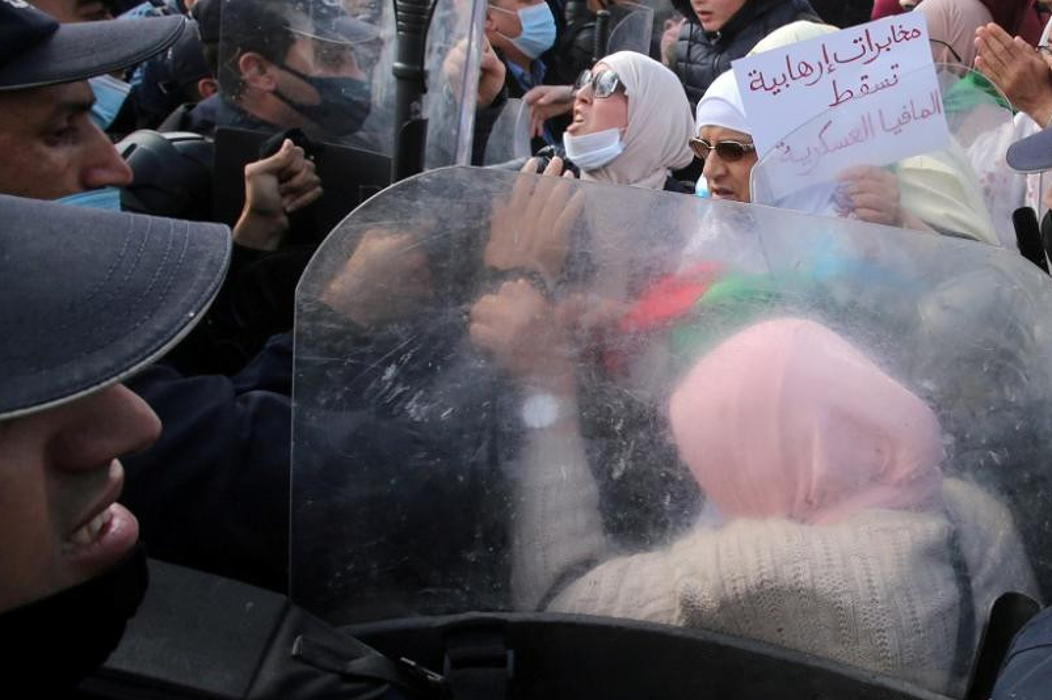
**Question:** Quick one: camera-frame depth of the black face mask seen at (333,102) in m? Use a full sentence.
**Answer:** Looking through the camera, the black face mask seen at (333,102) is about 1.94 metres away.

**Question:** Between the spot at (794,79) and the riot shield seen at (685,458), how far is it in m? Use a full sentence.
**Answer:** The straight-line distance between the riot shield seen at (685,458) and the spot at (794,79) is 0.69 metres.

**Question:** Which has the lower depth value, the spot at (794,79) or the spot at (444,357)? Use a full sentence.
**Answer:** Of the two, the spot at (794,79) and the spot at (444,357), the one nearest the camera is the spot at (444,357).

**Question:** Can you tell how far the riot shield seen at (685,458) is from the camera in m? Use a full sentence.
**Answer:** In camera coordinates, the riot shield seen at (685,458) has a depth of 1.15 metres.

